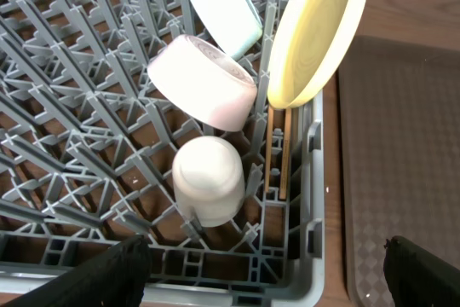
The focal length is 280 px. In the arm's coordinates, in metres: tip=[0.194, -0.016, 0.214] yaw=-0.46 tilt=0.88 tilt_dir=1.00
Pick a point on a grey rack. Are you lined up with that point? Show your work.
Grey rack: at (89, 132)
Spot straight below the gripper: (235, 268)
Gap right in the image ≈ -0.179 m
Gap up in the image ≈ 0.145 m
Image right, in the arm's axes = (cos(yaw), sin(yaw)) = (cos(-0.46), sin(-0.46)) = (0.896, -0.444)
Image up, in the arm's axes = (-sin(yaw), cos(yaw)) = (0.444, 0.896)
Move = gap right * image right + gap up * image up = -0.179 * (0.896, -0.444) + 0.145 * (0.444, 0.896) = (-0.096, 0.209) m
New position = tip + move = (0.194, -0.016) + (-0.096, 0.209) = (0.098, 0.193) m
Length of the move = sqrt((-0.096)^2 + 0.209^2) = 0.230 m
Lined up (within 0.02 m)? 0.230 >= 0.02, so no
